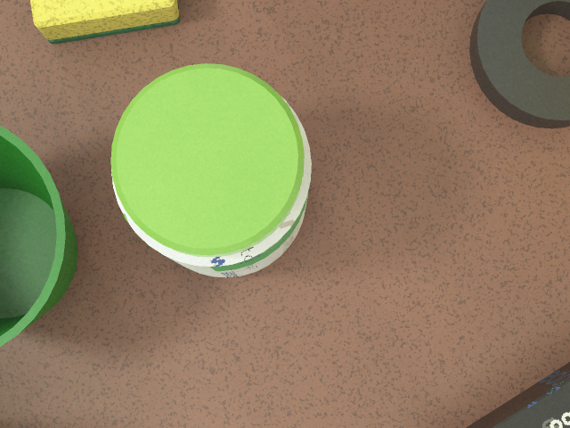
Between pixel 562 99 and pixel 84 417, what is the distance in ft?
0.780

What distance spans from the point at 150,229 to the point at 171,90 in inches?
1.79

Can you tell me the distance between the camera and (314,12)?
46.7 centimetres

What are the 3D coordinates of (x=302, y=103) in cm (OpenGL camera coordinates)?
(0.7, 4.7, -46.3)

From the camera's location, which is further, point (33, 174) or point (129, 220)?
point (33, 174)

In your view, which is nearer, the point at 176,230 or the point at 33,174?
the point at 176,230

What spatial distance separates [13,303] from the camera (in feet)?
1.476

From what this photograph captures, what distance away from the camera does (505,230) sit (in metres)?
0.457

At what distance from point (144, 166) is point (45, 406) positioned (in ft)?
0.498

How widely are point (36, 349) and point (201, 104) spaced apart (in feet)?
0.523

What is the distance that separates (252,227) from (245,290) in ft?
0.377

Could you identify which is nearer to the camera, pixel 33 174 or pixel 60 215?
pixel 60 215

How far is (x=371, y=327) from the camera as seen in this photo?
1.486ft

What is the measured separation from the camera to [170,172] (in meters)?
0.345

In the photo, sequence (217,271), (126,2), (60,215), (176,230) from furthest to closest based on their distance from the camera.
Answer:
(126,2), (217,271), (60,215), (176,230)

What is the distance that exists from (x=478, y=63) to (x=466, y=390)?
0.136m

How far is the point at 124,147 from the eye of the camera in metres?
0.346

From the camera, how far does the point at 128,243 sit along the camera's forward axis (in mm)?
457

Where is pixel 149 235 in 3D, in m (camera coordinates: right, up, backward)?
(-0.043, -0.007, -0.345)

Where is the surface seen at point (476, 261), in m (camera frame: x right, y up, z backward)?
(0.081, -0.020, -0.456)

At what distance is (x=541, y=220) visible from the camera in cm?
45.7

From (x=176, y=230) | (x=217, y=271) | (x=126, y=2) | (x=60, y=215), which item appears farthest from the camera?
(x=126, y=2)

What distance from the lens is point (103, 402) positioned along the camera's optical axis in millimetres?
450
